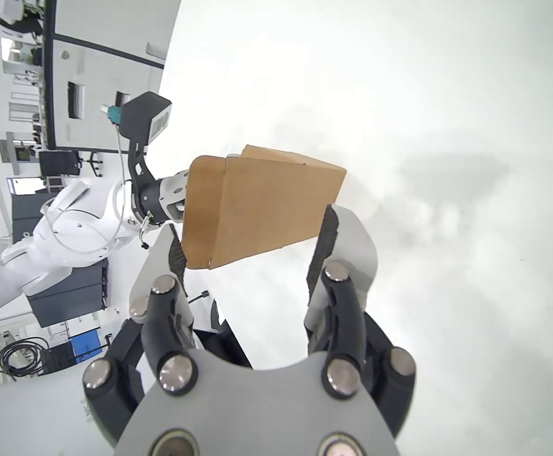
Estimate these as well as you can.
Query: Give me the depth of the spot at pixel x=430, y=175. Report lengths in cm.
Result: 19.1 centimeters
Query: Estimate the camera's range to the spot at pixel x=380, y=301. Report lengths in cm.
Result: 23.7 centimeters
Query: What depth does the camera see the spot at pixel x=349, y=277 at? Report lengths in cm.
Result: 8.7 centimeters
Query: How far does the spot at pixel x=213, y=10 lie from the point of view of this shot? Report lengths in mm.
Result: 348 millimeters
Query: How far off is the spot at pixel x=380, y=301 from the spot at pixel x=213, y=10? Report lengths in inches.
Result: 20.3 inches
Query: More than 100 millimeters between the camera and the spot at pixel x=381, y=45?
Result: yes
